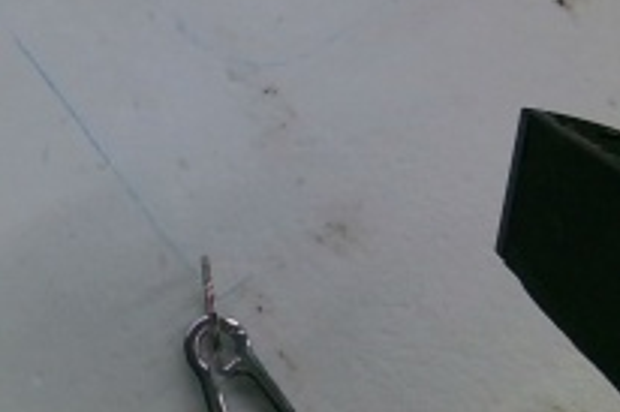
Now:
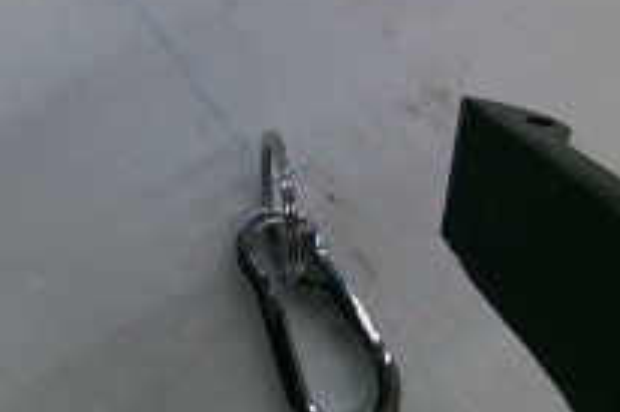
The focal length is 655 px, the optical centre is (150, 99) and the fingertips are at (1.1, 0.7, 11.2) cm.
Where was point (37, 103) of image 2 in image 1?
[39, 244]
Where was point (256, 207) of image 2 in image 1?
[200, 316]
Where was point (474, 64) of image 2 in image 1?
[364, 203]
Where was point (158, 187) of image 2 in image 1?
[129, 306]
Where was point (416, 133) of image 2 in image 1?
[323, 257]
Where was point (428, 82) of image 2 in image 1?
[331, 218]
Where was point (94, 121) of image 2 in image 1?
[82, 257]
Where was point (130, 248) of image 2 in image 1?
[108, 352]
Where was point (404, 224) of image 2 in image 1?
[316, 327]
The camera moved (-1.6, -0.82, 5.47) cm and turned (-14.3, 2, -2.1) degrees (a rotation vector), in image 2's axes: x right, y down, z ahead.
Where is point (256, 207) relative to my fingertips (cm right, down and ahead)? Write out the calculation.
Same point in image 1: (200, 316)
Lens distortion: small
Without the rotation = (200, 316) rotated by (14.3, -2, 2.1) degrees = (170, 146)
Shift in x = 170 - 256 = -86 px
Pixels from centre = 170 - 150 = 20 px
Depth = (focal length * move right - pixels from centre * move ahead) / shift = (655 * (-1.6) - 20 * 5.47) / (-86) = (-1048 - 109.4) / (-86) = -1157.4 / (-86) = 13.5 cm
Right of the camera = (x - centre x) * depth / focal length = (256 - 150) * 13.5 / 655 = 2.2 cm
Down from the camera = (y - centre y) * depth / focal length = (207 - 99) * 13.5 / 655 = 2.2 cm
Offset = (right, down, depth) - fingertips = (2.2, 2.2, 13.5) - (1.1, 0.7, 11.2) = (1.1, 1.5, 2.3) cm
Between the fingers? no
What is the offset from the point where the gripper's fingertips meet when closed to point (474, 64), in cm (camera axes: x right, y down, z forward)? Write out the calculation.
Same point in image 1: (364, 203)
Lens distortion: small
Without the rotation = (364, 203) rotated by (14.3, -2, 2.1) degrees = (336, 45)
Shift in x = 336 - 474 = -138 px
Pixels from centre = 336 - 150 = 186 px
Depth = (focal length * move right - pixels from centre * move ahead) / shift = (655 * (-1.6) - 186 * 5.47) / (-138) = (-1048 - 1017.42) / (-138) = -2065.42 / (-138) = 15.0 cm
Right of the camera = (x - centre x) * depth / focal length = (474 - 150) * 15.0 / 655 = 7.4 cm
Down from the camera = (y - centre y) * depth / focal length = (64 - 99) * 15.0 / 655 = -0.8 cm
Offset = (right, down, depth) - fingertips = (7.4, -0.8, 15.0) - (1.1, 0.7, 11.2) = (6.3, -1.5, 3.8) cm
Between the fingers? no
